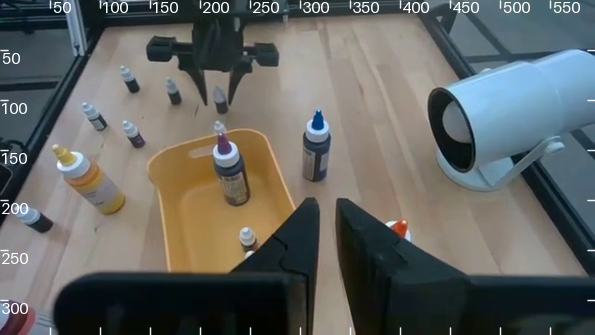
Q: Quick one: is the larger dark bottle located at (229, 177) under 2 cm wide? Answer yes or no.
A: No.
